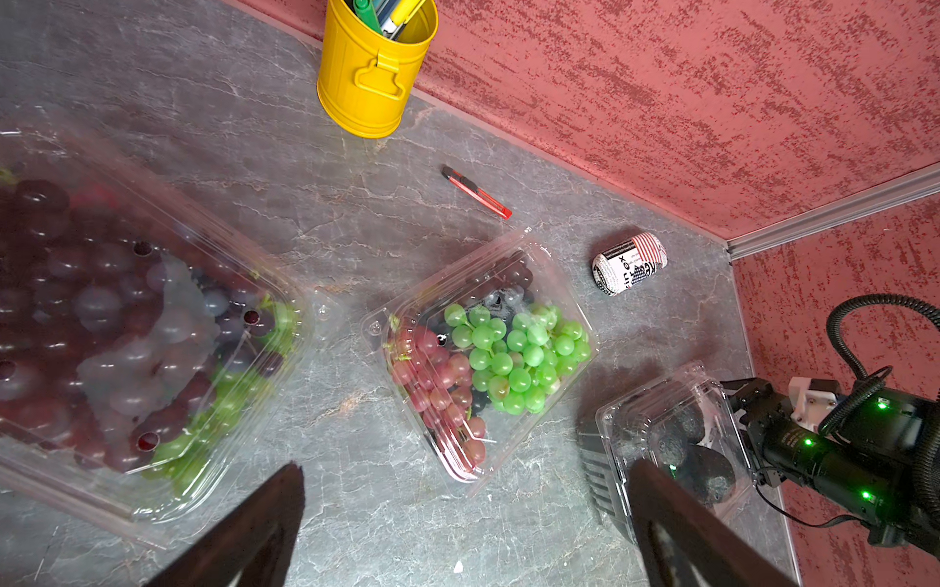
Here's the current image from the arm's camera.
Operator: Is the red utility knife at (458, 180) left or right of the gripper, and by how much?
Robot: About 1.0 centimeters left, I think.
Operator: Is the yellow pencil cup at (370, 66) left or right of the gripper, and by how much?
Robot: About 8.2 centimeters left, I think.
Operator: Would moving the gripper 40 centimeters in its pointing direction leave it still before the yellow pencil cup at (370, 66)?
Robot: No.
